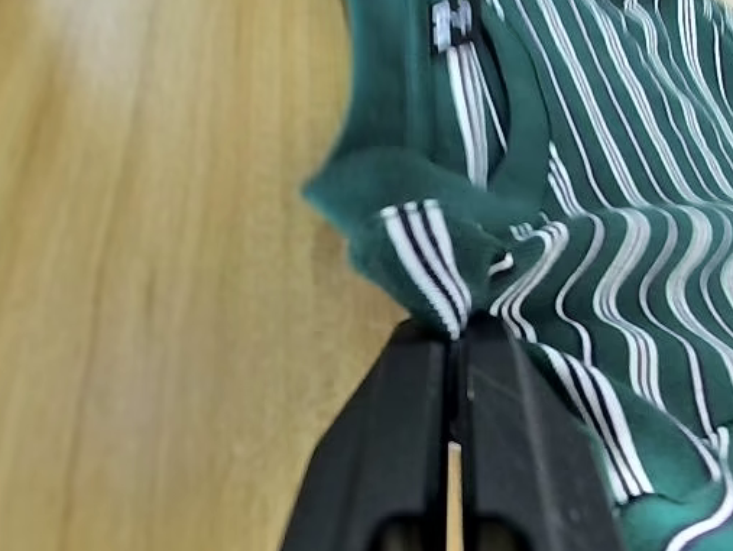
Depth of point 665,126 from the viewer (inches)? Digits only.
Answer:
9.1
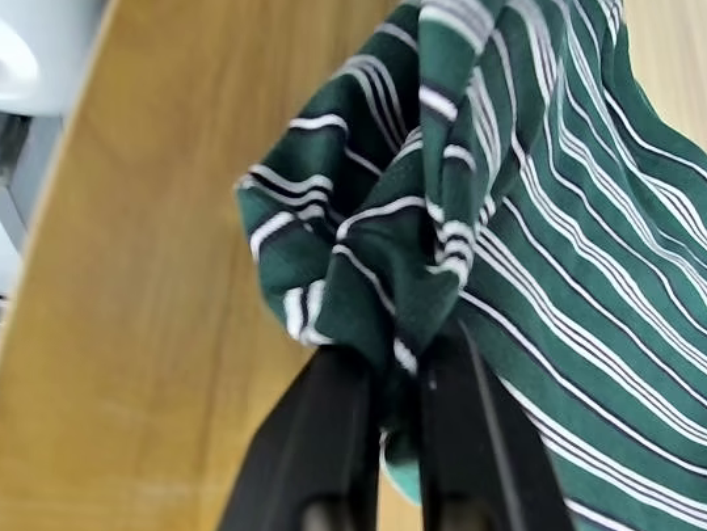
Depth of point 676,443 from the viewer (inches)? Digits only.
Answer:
7.7
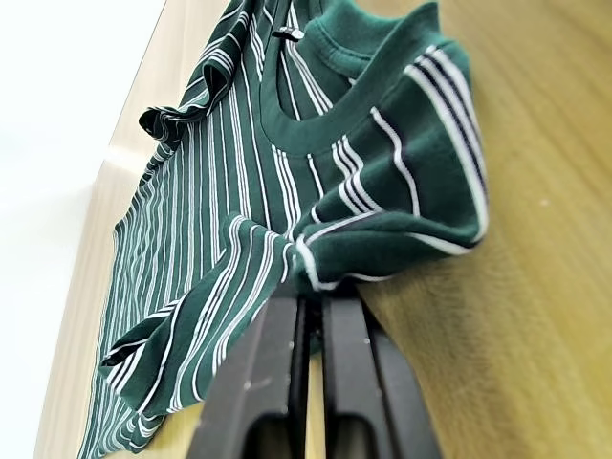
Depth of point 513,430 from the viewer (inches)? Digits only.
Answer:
3.1
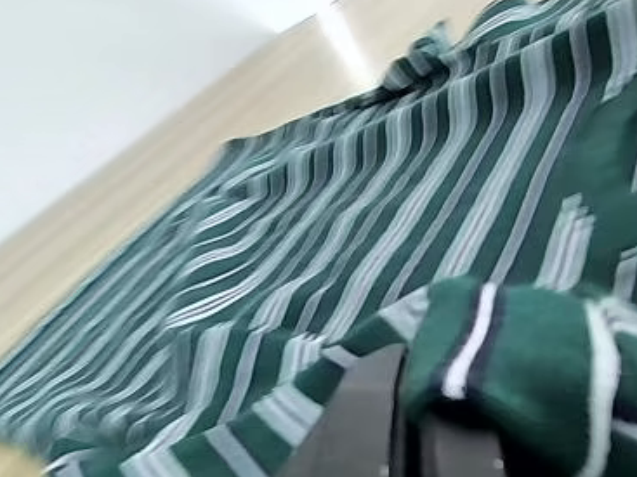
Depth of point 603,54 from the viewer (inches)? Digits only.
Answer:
8.7
